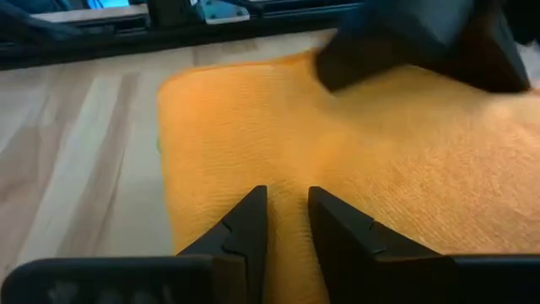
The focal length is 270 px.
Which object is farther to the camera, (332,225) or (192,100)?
(192,100)

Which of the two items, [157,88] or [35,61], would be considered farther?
[35,61]

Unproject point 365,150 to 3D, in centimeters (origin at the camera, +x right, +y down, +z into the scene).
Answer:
(4.2, 0.0, 12.0)

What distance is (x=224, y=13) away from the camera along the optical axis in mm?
314

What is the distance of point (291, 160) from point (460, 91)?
97 millimetres

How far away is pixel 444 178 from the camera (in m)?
0.109

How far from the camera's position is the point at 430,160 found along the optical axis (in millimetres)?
115

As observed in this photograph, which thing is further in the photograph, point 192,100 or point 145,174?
point 145,174

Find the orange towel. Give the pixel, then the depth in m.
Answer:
(380, 169), 0.113 m

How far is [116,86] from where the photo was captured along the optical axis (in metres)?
0.263

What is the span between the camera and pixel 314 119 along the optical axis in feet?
0.429

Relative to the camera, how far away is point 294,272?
0.092 metres

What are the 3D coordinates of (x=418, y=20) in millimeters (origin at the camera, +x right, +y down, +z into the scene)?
(45, -39, 81)

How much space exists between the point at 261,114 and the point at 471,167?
93 mm

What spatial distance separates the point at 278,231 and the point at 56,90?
0.278m

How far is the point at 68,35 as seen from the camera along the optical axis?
0.290m

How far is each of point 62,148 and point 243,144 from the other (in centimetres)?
16.4

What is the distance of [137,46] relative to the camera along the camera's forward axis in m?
0.304
